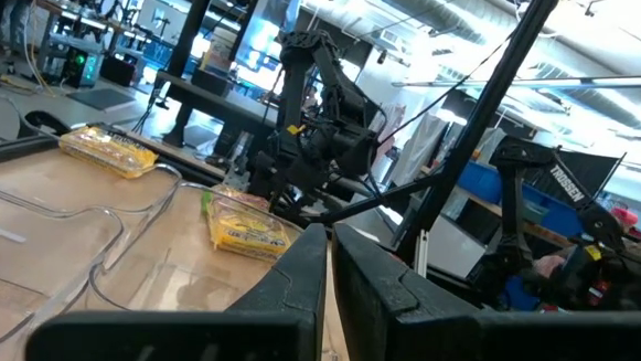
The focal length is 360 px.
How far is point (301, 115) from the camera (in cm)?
74.0
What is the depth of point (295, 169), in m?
0.646
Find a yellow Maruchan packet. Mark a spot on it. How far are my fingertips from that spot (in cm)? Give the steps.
Where the fingertips would meet: pixel (329, 243), depth ≈ 11.0 cm
Yellow Maruchan packet: pixel (108, 150), depth ≈ 62.0 cm
Ahead = object depth - fingertip depth = 62.0 - 11.0 = 51.0 cm
Right of the fingertips ≈ -33.8 cm
Down from the fingertips ≈ -7.2 cm
Total distance = sqrt(ahead^2 + right^2 + down^2) = sqrt(51.0^2 + (-33.8)^2 + (-7.2)^2) = 61.6 cm
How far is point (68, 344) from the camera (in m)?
0.035
